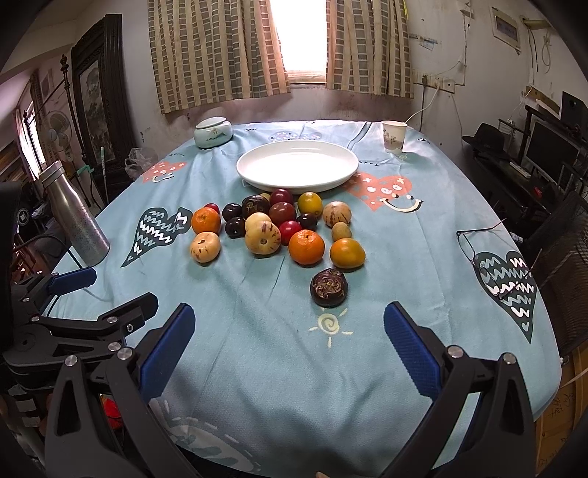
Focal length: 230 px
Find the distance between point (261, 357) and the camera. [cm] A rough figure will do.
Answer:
Looks like 19 centimeters.
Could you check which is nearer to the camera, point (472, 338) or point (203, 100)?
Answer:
It's point (472, 338).
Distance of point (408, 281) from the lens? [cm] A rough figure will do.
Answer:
I'd estimate 24 centimeters.
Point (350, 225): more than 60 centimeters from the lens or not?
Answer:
No
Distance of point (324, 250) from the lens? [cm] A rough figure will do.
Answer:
Its depth is about 30 centimeters.
